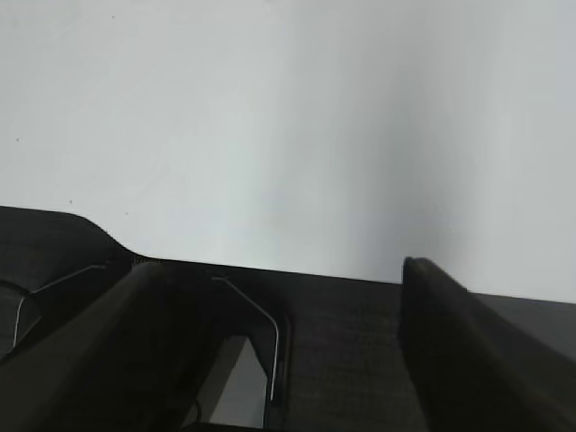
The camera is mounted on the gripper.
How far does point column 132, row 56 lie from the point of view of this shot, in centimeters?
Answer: 31.7 centimeters.
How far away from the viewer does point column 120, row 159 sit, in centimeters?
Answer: 32.1 centimeters.
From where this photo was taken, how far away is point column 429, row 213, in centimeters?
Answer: 31.0 centimeters.
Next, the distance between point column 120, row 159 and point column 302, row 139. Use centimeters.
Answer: 12.7 centimeters.
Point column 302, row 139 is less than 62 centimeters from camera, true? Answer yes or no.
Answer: Yes.
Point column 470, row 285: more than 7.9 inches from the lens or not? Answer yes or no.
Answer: Yes.
